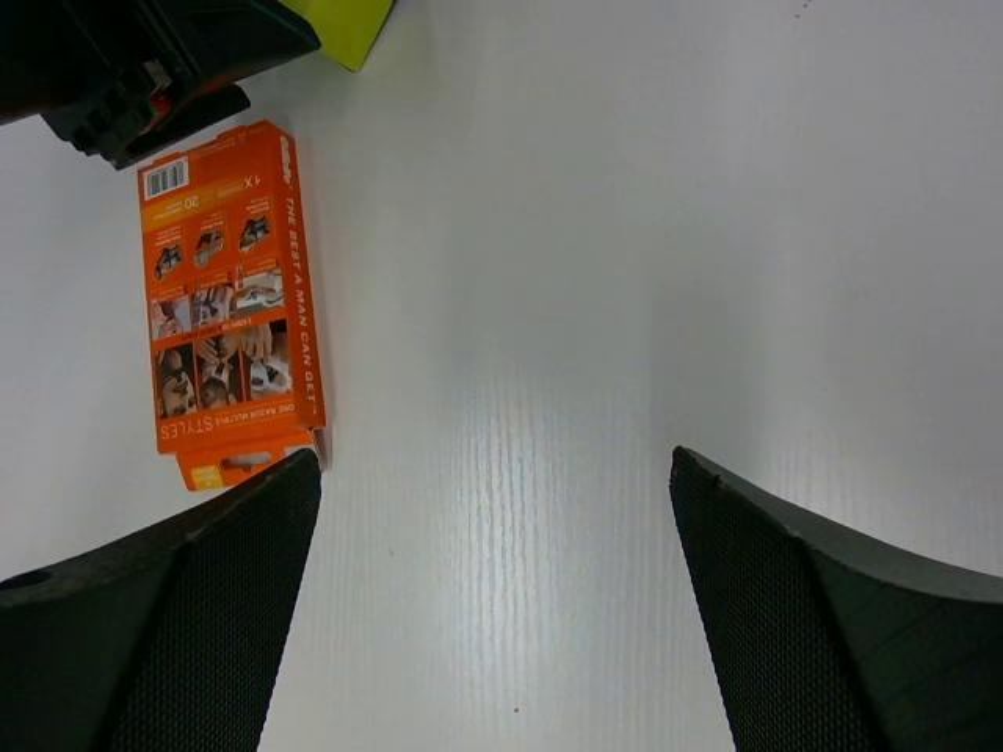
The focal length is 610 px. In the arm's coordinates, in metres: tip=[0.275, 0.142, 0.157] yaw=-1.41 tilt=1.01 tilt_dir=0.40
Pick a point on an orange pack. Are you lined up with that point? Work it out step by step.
Orange pack: pixel (238, 395)
Going straight down, the gripper lands at: (601, 452)
Gap right in the image ≈ -0.190 m
Gap up in the image ≈ 0.030 m
Image right, in the arm's axes = (cos(yaw), sin(yaw)) = (cos(-1.41), sin(-1.41)) = (0.160, -0.987)
Image up, in the arm's axes = (-sin(yaw), cos(yaw)) = (0.987, 0.160)
Move = gap right · image right + gap up · image up = -0.190 · (0.160, -0.987) + 0.030 · (0.987, 0.160) = (-0.001, 0.192) m
Goal = tip + move = (0.275, 0.142) + (-0.001, 0.192) = (0.274, 0.334) m
Length of the move = √((-0.001)² + 0.192²) = 0.192 m
Lined up (within 0.02 m)? 0.192 ≥ 0.02, so no
